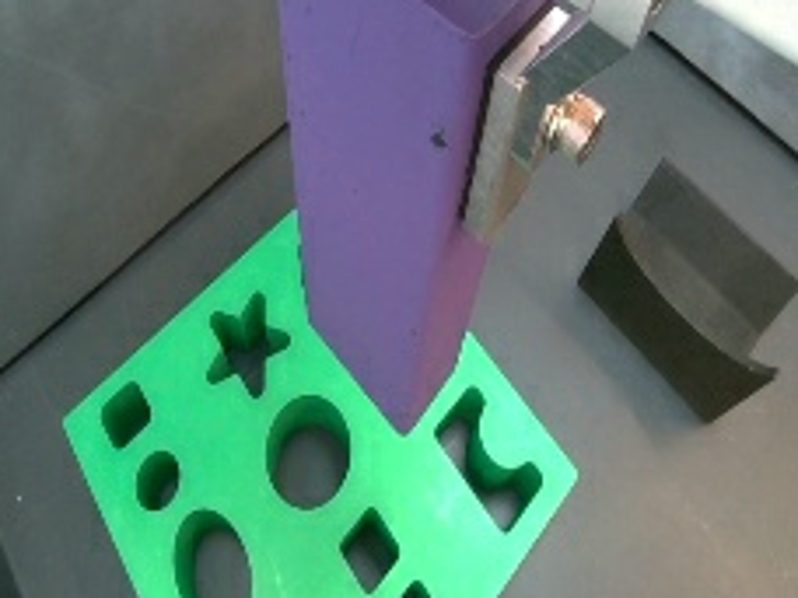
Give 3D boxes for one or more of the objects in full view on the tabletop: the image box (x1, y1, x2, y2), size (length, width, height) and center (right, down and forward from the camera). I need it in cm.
1. black curved block: [581, 161, 798, 420], [11.8, 11.2, 6.2], [21.9, -2.9, 42.2] cm

